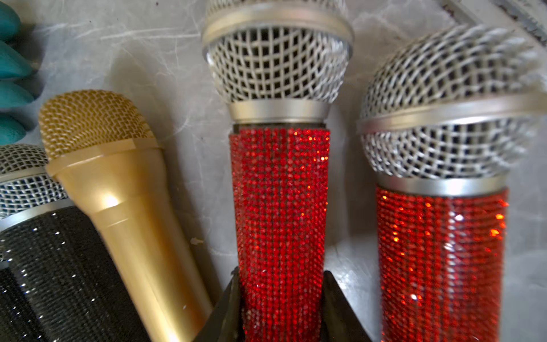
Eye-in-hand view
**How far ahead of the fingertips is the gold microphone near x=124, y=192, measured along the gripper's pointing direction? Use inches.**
0.7 inches

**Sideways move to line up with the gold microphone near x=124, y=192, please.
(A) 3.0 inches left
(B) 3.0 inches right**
A

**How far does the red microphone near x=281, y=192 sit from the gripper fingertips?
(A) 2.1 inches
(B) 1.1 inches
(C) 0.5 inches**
A

